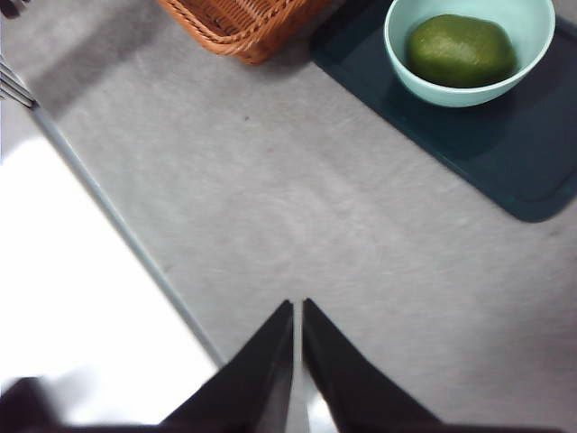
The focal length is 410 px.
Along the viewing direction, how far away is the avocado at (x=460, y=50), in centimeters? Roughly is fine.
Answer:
31
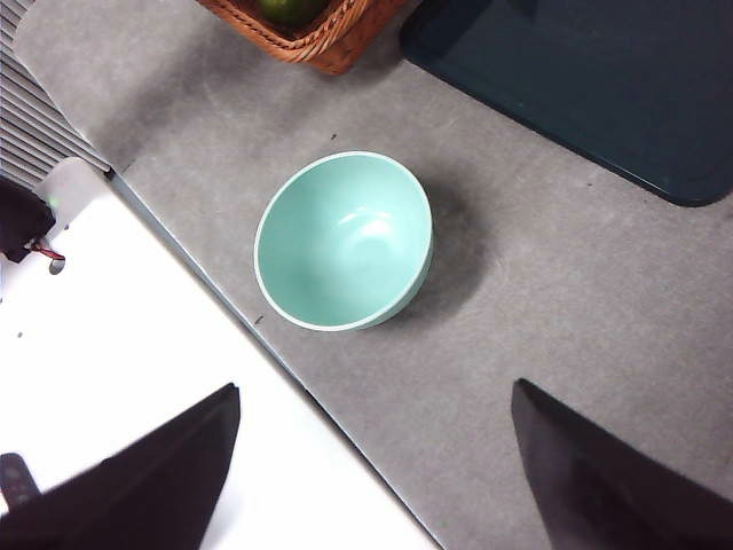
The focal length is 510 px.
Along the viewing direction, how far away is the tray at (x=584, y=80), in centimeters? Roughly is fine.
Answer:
35
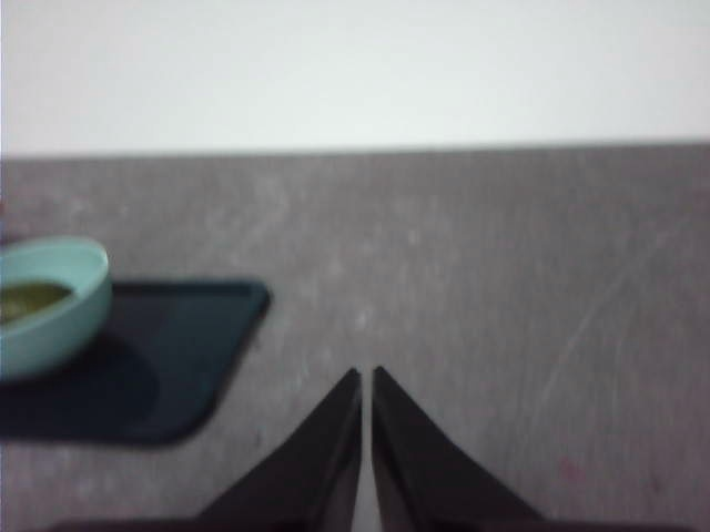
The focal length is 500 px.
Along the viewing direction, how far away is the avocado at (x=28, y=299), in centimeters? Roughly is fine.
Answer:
31
